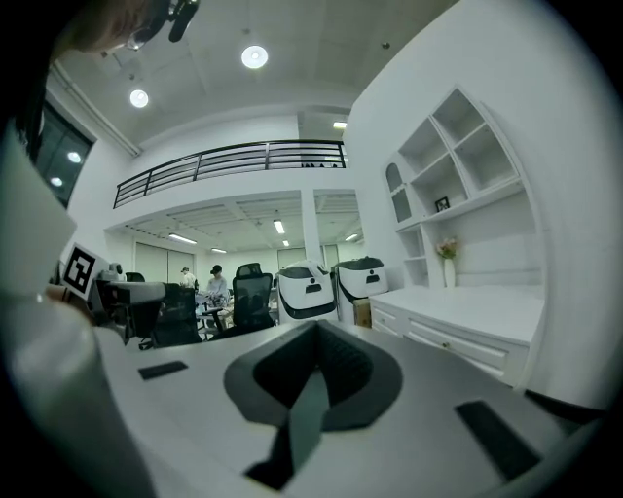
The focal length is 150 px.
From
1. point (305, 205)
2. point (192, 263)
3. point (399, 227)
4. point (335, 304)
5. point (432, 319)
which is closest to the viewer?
point (432, 319)

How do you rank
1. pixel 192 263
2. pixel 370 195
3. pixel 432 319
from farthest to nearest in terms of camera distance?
pixel 192 263, pixel 370 195, pixel 432 319

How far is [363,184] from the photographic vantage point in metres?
2.19

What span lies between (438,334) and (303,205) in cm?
230.5

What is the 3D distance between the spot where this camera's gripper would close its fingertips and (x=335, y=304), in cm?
153.4

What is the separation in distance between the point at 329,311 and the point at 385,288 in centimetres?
68.9

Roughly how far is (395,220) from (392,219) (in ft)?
0.12

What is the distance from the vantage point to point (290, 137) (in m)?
2.99

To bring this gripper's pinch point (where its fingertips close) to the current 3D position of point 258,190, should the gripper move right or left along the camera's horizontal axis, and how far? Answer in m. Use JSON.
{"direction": "left", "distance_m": 0.970}

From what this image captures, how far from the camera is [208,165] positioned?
2.45 meters

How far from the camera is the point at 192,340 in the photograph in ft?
3.37

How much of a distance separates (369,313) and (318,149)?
3.16 m

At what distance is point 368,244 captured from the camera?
7.412ft

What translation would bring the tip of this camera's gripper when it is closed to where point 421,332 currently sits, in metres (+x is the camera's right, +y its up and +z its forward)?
(0.506, -0.345, 0.442)

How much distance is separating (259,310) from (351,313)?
39.17 inches

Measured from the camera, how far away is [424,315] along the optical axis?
540 mm

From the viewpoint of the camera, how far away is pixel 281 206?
345.8 cm

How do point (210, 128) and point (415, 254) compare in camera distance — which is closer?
point (415, 254)

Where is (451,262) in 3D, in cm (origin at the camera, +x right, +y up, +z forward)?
(95.5, -10.0, 82.1)

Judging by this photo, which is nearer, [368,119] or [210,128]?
[368,119]

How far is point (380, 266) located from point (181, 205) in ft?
11.47

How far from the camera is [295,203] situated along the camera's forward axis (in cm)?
337.7

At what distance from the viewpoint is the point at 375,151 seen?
171.4 centimetres

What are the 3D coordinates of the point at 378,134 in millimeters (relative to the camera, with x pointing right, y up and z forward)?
(812, 1492, 1563)

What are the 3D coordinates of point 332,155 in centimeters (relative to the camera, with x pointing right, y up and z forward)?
(33.9, 196.2, 278.4)

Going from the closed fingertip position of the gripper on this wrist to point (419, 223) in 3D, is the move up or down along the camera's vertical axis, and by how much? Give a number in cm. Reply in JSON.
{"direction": "up", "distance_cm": 23.5}
